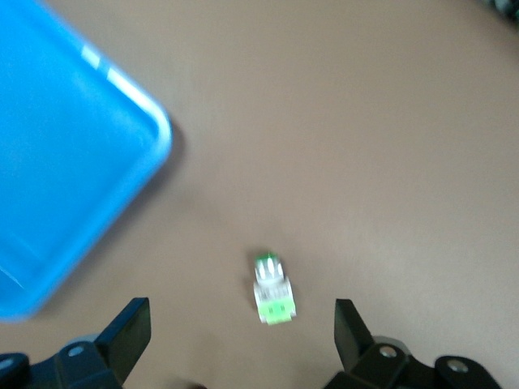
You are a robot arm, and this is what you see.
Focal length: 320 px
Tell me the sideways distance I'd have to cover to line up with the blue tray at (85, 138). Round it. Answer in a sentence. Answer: Compared with the fingertips, the blue tray sits off to the side by 17 centimetres left.
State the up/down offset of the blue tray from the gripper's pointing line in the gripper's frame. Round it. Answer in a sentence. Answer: The TCP, moving up or down in the tool frame to center on the blue tray, needs to go 11 centimetres up.
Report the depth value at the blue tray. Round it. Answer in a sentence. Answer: Seen from the camera, the blue tray lies at a depth of 33 centimetres.
